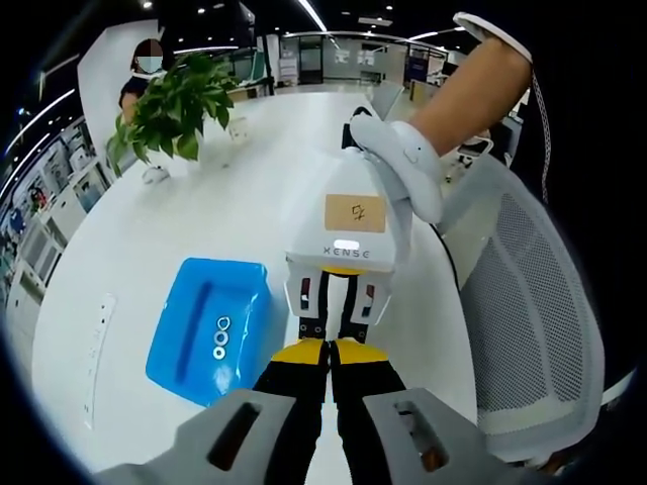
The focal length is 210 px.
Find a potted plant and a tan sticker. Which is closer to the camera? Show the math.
Potted plant: pixel (172, 110), depth: about 28.3 cm
Tan sticker: pixel (349, 212), depth: about 8.9 cm
Compare the depths: 8.9 < 28.3
Closer to the camera: tan sticker
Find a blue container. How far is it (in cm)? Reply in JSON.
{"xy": [212, 290], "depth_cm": 26.2}
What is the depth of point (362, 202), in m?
0.088
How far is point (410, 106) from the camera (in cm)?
355.0
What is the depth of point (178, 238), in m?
0.331
